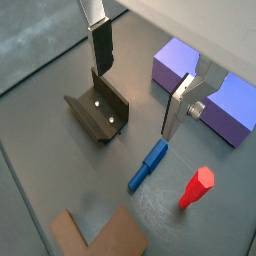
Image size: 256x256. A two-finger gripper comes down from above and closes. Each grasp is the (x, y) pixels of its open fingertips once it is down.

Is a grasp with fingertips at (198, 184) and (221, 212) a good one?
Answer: No

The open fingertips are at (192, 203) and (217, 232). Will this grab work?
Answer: No

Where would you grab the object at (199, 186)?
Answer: [[185, 171], [209, 204]]

